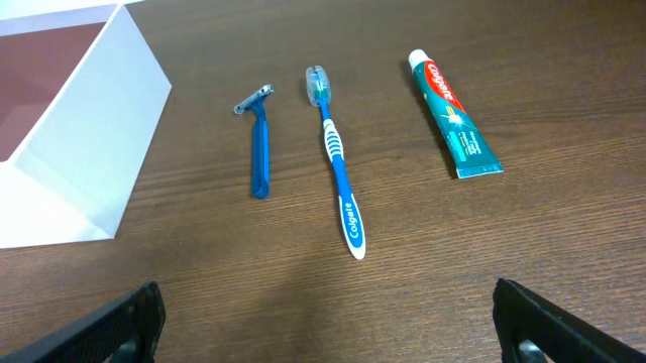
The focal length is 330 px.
[request] left or right of the jaws: the handle at pixel (350, 216)
Answer in a sentence.
[reply] To center on the handle at pixel (350, 216), the arm must translate right.
[request] Along the direction of approach, how far does the toothbrush at pixel (319, 92) lie ahead of the tips? Answer in a sentence.
[reply] Ignoring sideways offset, the toothbrush at pixel (319, 92) is ahead of the fingertips along the approach axis by 23.9 centimetres.
[request] Do we move right or left to line up with the toothpaste tube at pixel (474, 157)? Answer in a sentence.
[reply] To center on the toothpaste tube, the arm must translate right.
[request] What vertical jog, in the gripper's frame, puts the fingertips in line with the toothbrush at pixel (319, 92)? Answer in a sentence.
[reply] The vertical component of the toothbrush at pixel (319, 92)'s offset from the gripper axis, in the wrist image, is 1.9 centimetres up.
